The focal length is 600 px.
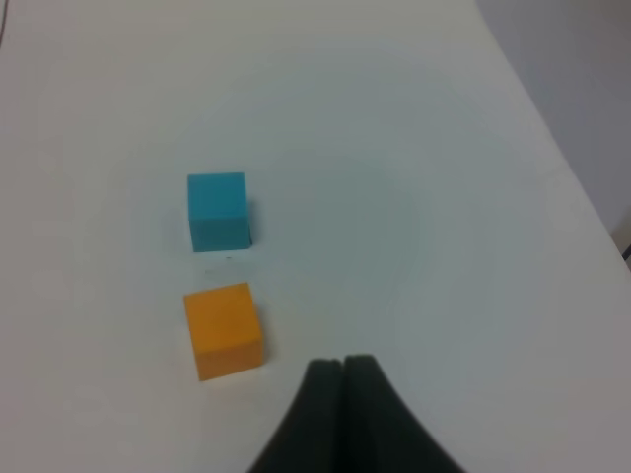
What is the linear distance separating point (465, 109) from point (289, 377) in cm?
31.9

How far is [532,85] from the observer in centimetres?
60.5

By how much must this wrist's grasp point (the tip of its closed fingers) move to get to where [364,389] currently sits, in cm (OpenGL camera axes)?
(0.5, 0.5, 2.0)

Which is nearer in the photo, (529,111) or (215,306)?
(215,306)

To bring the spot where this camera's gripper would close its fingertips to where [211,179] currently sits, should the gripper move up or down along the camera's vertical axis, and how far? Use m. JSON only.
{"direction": "up", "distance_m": 0.071}

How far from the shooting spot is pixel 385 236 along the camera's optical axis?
0.463 metres

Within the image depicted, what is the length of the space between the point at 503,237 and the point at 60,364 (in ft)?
1.080

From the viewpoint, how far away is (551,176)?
520 mm

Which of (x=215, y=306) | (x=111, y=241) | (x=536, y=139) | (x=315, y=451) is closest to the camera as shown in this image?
(x=315, y=451)

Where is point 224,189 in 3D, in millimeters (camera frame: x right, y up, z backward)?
(-66, 34, -425)

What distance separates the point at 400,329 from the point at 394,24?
372 millimetres

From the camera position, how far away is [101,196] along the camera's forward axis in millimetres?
463

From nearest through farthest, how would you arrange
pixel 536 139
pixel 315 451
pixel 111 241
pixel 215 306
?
pixel 315 451 < pixel 215 306 < pixel 111 241 < pixel 536 139

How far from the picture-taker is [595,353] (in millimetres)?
415

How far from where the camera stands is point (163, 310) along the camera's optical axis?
1.334 feet

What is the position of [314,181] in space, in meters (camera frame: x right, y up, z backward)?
(-0.003, 0.046, -0.492)

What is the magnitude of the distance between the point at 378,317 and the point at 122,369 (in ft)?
0.560

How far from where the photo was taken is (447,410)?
37.9cm

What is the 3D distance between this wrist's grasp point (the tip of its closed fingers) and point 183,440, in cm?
26.3

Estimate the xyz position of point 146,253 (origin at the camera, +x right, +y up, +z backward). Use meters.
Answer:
(-0.123, -0.012, -0.434)

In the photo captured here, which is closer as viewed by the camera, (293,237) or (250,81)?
(293,237)

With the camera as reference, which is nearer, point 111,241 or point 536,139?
point 111,241

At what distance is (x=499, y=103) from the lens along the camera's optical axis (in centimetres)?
57.5

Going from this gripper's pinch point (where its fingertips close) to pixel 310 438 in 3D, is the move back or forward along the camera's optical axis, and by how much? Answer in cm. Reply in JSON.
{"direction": "back", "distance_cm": 3.4}

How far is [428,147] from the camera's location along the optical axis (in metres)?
0.530

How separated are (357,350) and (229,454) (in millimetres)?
105

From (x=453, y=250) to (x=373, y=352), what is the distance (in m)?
0.111
